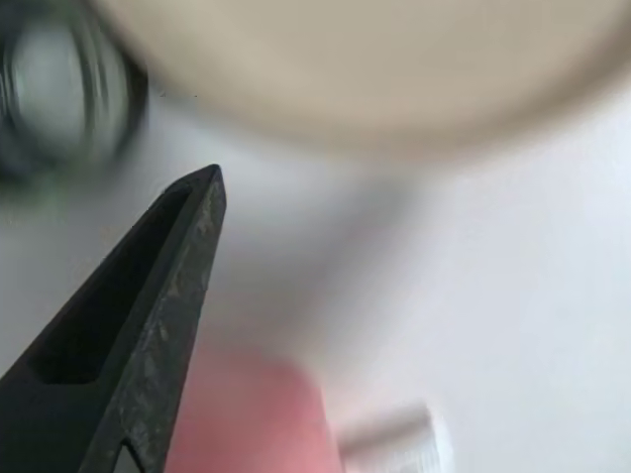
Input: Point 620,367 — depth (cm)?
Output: 23.6cm
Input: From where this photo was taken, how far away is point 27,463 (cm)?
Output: 6.9cm
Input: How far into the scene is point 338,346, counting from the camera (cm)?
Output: 25.2cm
